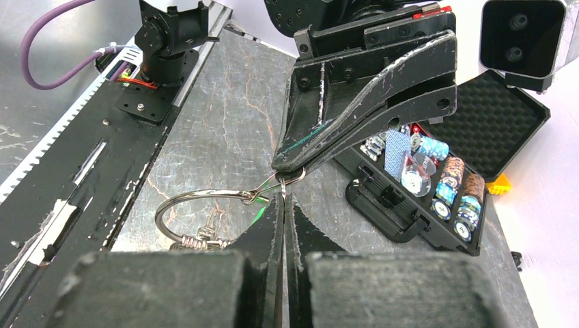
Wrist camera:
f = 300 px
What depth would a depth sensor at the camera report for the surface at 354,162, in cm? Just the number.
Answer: 51.6
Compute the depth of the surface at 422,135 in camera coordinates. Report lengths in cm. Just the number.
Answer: 61.7
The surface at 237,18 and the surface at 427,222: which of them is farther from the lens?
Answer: surface at 237,18
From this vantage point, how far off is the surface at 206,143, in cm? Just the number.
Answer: 46.8
